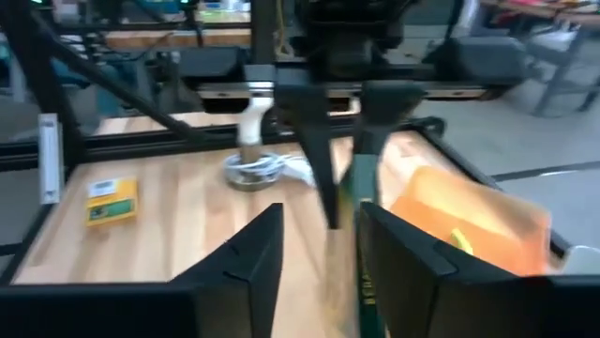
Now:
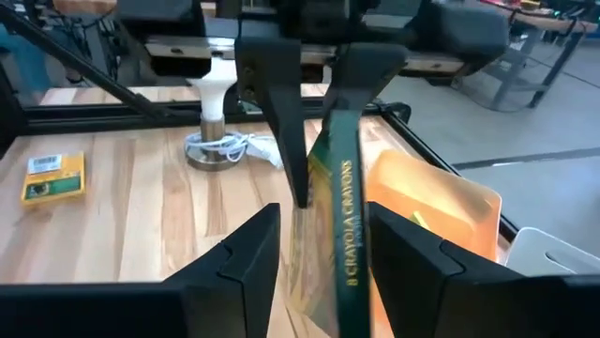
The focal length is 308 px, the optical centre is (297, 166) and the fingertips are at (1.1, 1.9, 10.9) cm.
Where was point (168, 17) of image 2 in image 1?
[217, 74]
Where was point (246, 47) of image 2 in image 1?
[281, 93]
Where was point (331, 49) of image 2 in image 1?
[357, 85]
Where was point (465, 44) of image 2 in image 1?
[482, 77]
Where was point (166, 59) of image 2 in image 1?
[213, 100]
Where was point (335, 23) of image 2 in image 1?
[358, 66]
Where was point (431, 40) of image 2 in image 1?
[451, 72]
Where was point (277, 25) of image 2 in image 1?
[308, 71]
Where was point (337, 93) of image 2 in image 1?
[363, 126]
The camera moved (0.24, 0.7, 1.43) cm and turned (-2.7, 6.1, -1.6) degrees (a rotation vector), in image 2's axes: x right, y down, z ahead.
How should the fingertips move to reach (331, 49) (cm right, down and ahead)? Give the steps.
In image 1: (357, 85)
Lens distortion: small
With the camera's turn undone = (357, 85) rotated by (2.7, -6.1, 1.6) degrees = (327, 72)
Disparity in y = 72 - 49 = 23 px
Pixels from centre = 72 - 166 = -94 px
Depth = (focal length * move down - pixels from centre * move ahead) / disparity = (308 * 0.7 - (-94) * 1.43) / 23 = (215.6 - (-134.42)) / 23 = 350.02 / 23 = 15.2 cm
Right of the camera = (x - centre x) * depth / focal length = (331 - 297) * 15.2 / 308 = 1.7 cm
Down from the camera = (y - centre y) * depth / focal length = (49 - 166) * 15.2 / 308 = -5.8 cm
From the fingertips = (right, down, depth) - fingertips = (1.7, -5.8, 15.2) - (1.1, 1.9, 10.9) = (0.6, -7.7, 4.3) cm
Would the fingertips close on that exact spot? no
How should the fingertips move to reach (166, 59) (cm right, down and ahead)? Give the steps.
In image 1: (213, 100)
Lens distortion: small
With the camera's turn undone = (213, 100) rotated by (2.7, -6.1, 1.6) degrees = (178, 79)
Disparity in y = 79 - 59 = 20 px
Pixels from centre = 79 - 166 = -87 px
Depth = (focal length * move down - pixels from centre * move ahead) / disparity = (308 * 0.7 - (-87) * 1.43) / 20 = (215.6 - (-124.41)) / 20 = 340.01 / 20 = 17.0 cm
Right of the camera = (x - centre x) * depth / focal length = (166 - 297) * 17.0 / 308 = -7.2 cm
Down from the camera = (y - centre y) * depth / focal length = (59 - 166) * 17.0 / 308 = -5.9 cm
From the fingertips = (right, down, depth) - fingertips = (-7.2, -5.9, 17.0) - (1.1, 1.9, 10.9) = (-8.3, -7.8, 6.1) cm
Would the fingertips close on that exact spot? no
